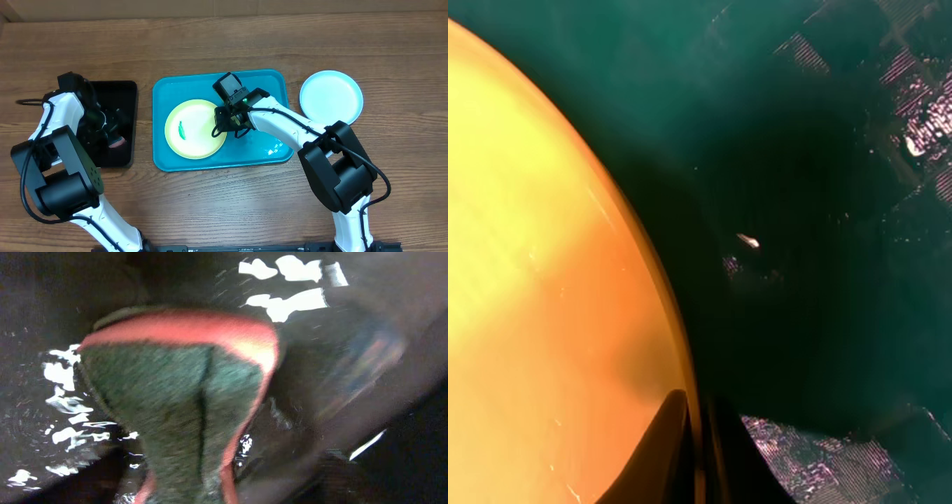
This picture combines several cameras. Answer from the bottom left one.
| lateral and vertical TCP move to the wet black tray at (63, 294) | Left 4.5 cm and up 6.6 cm |
| depth to the wet black tray at (63, 294) | 6.4 cm |
